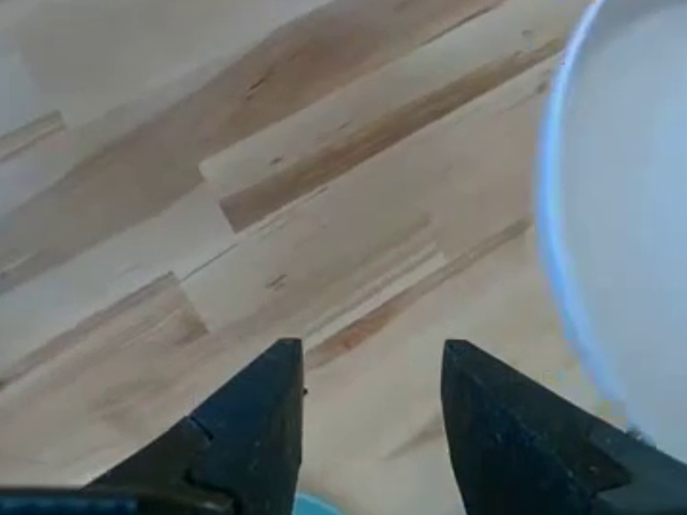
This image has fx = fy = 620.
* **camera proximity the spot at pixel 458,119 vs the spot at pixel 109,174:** The spot at pixel 109,174
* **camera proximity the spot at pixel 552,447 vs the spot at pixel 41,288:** The spot at pixel 552,447
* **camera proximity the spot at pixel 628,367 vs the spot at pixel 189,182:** The spot at pixel 628,367
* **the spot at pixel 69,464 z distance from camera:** 0.34 meters
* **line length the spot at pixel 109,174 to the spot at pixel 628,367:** 0.25 meters
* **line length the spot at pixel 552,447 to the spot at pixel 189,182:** 0.29 meters
